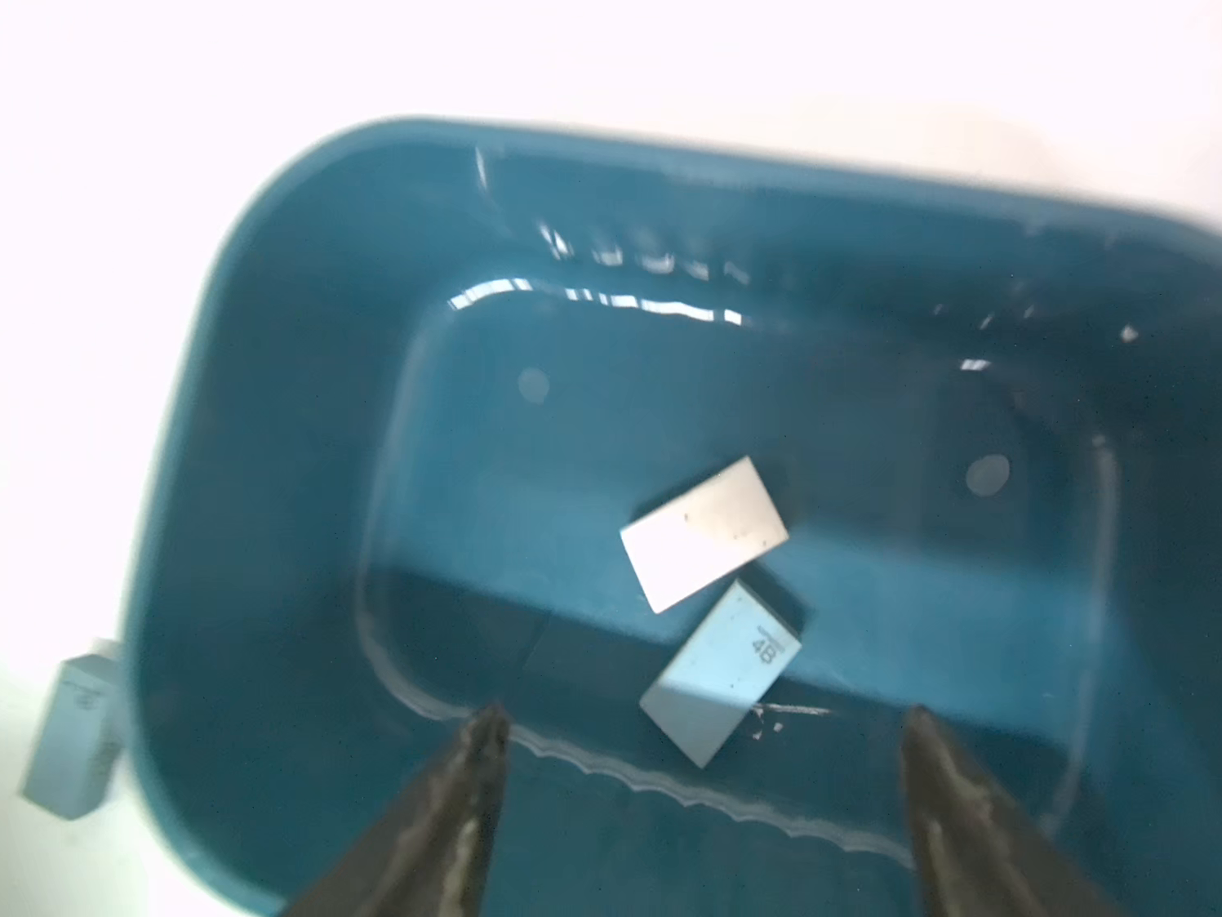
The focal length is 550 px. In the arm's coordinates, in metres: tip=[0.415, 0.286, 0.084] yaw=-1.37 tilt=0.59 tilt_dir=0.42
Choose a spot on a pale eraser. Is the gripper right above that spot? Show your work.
Pale eraser: at (722, 670)
Going straight down, the gripper lands at: (725, 643)
Offset right in the picture ≈ 0.000 m
Offset up in the picture ≈ -0.007 m
Picture right, in the arm's axes = (cos(yaw), sin(yaw)) = (cos(-1.37), sin(-1.37)) = (0.199, -0.980)
Picture up, in the arm's axes = (-sin(yaw), cos(yaw)) = (0.980, 0.199)
Move = offset right × picture right + offset up × picture up = 0.000 × (0.199, -0.980) + (-0.007) × (0.980, 0.199) = (-0.007, -0.001) m
Goal = tip + move = (0.415, 0.286) + (-0.007, -0.001) = (0.408, 0.285) m
Distance to move = √((-0.007)² + (-0.001)²) = 0.007 m
Lined up (within 0.02 m)? 0.007 < 0.02, so yes
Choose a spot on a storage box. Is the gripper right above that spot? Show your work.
Storage box: at (260, 446)
Going straight down, the gripper lands at: (725, 643)
Offset right in the picture ≈ -0.118 m
Offset up in the picture ≈ 0.050 m
Picture right, in the arm's axes = (cos(yaw), sin(yaw)) = (cos(-1.37), sin(-1.37)) = (0.199, -0.980)
Picture up, in the arm's axes = (-sin(yaw), cos(yaw)) = (0.980, 0.199)
Move = offset right × picture right + offset up × picture up = -0.118 × (0.199, -0.980) + 0.050 × (0.980, 0.199) = (0.026, 0.126) m
Goal = tip + move = (0.415, 0.286) + (0.026, 0.126) = (0.441, 0.412) m
Distance to move = √(0.026² + 0.126²) = 0.129 m
Lined up (within 0.02 m)? 0.129 ≥ 0.02, so no
